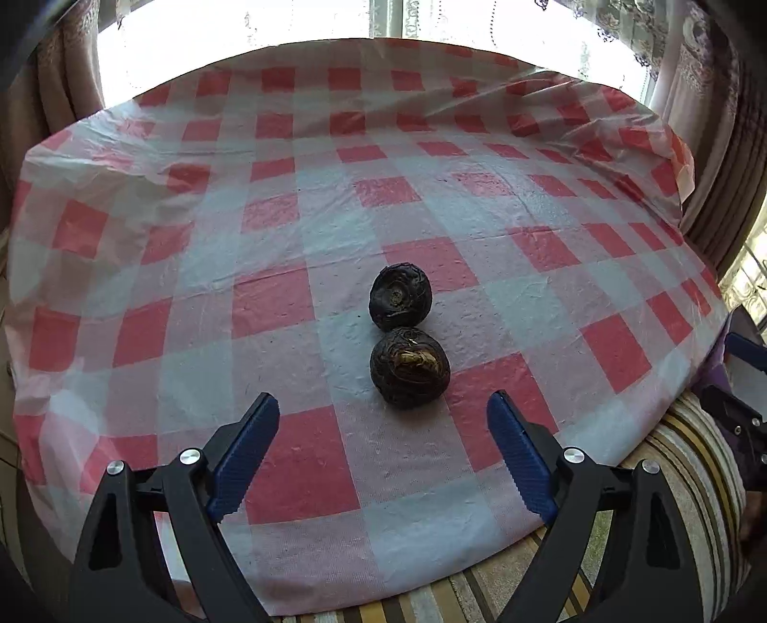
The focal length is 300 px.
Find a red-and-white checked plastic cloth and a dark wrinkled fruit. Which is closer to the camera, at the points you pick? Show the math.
Red-and-white checked plastic cloth: pixel (203, 236), depth ≈ 23.3 cm
Dark wrinkled fruit: pixel (408, 362), depth ≈ 13.5 cm
Compare the depths: 13.5 < 23.3
Answer: dark wrinkled fruit
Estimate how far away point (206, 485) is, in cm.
6.0
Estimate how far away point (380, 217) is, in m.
0.243
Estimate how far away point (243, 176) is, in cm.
30.3
